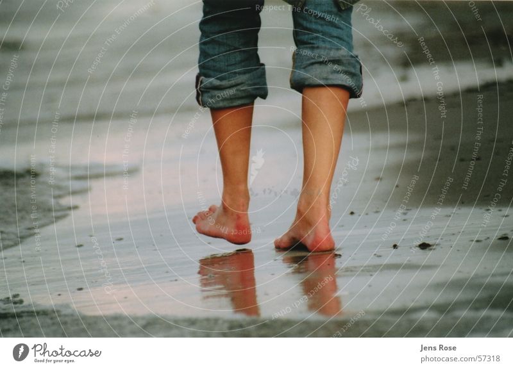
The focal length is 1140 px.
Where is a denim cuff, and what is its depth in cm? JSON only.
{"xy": [231, 89], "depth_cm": 262.2}
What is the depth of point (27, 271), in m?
2.61
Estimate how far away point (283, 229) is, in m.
2.62
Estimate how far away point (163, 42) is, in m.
2.71
